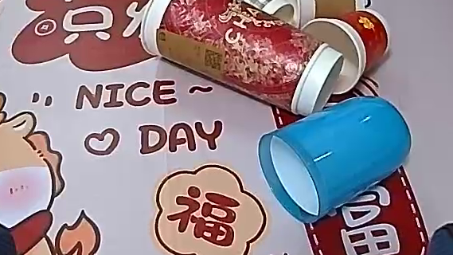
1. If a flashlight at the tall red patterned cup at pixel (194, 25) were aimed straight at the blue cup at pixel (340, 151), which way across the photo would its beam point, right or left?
Right.
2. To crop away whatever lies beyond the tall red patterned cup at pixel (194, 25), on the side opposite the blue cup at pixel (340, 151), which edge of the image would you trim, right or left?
Left.
